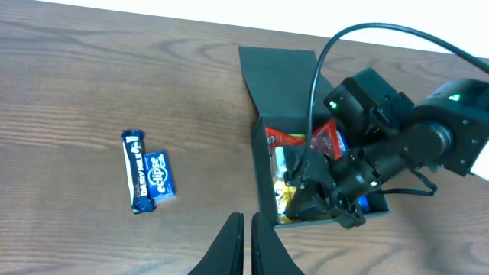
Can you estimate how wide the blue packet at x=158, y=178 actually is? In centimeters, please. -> 3.8 centimeters
